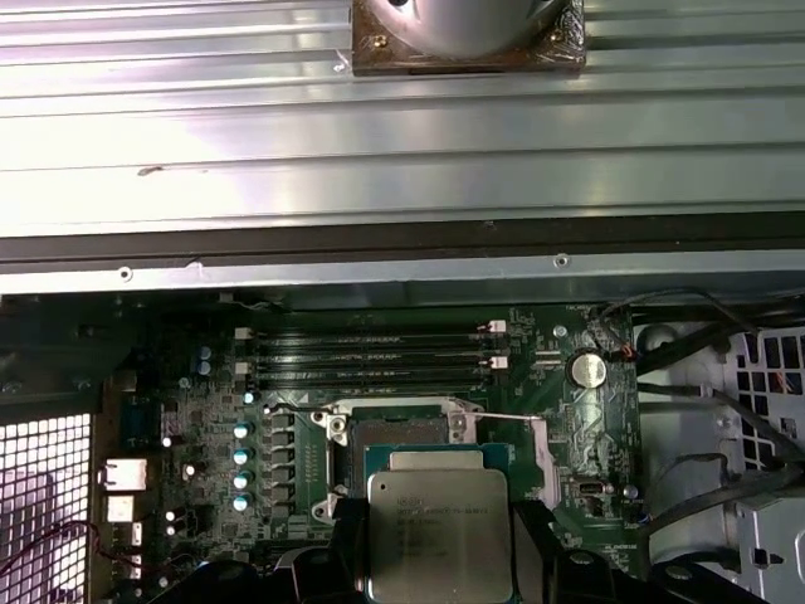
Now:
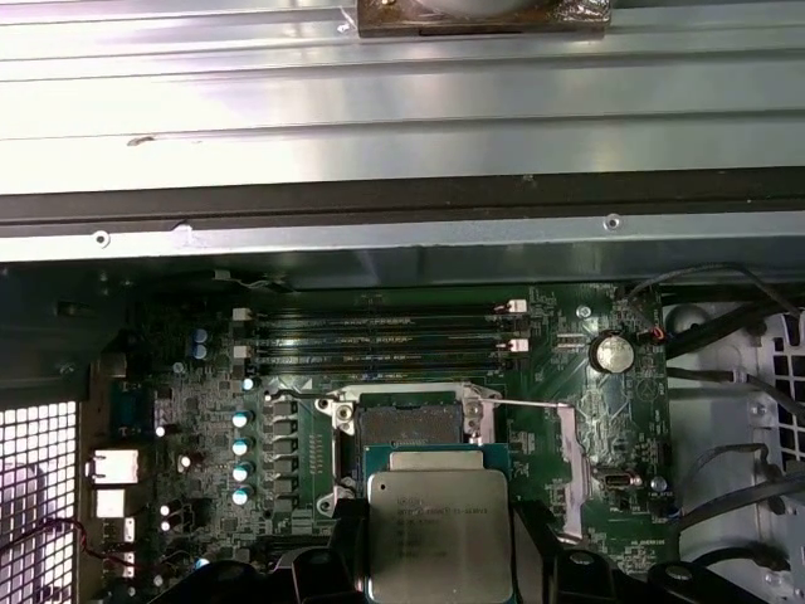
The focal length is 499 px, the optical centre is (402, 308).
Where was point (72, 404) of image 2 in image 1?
[87, 416]
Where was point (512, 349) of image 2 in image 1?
[493, 365]
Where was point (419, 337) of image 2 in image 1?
[408, 355]
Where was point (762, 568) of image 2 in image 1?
[728, 571]
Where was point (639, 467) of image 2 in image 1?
[612, 476]
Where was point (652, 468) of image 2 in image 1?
[624, 477]
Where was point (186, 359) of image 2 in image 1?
[191, 374]
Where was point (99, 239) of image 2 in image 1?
[123, 274]
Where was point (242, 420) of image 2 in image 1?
[242, 432]
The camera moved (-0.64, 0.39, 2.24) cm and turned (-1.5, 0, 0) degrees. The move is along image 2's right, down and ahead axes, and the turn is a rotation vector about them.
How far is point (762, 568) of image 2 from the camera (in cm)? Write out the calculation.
In image 1: (728, 571)
Lens distortion: small
With the camera's turn undone = (728, 571) rotated by (1.5, 0, 0) degrees = (724, 555)
Parallax in x = 724 − 762 = -38 px
Pixels from centre = 724 − 402 = 322 px
Depth = (focal length × move right − pixels from centre × move ahead) ÷ parallax = (499 × (-0.64) − 322 × 2.24) ÷ (-38) = (-319.36 − 721.28) ÷ (-38) = -1040.64 ÷ (-38) = 27.4 cm
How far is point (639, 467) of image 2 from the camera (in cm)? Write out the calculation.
In image 1: (612, 476)
Lens distortion: small
With the camera's turn undone = (612, 476) rotated by (1.5, 0, 0) degrees = (610, 462)
Parallax in x = 610 − 639 = -29 px
Pixels from centre = 610 − 402 = 208 px
Depth = (focal length × move right − pixels from centre × move ahead) ÷ parallax = (499 × (-0.64) − 208 × 2.24) ÷ (-29) = (-319.36 − 465.92) ÷ (-29) = -785.28 ÷ (-29) = 27.1 cm
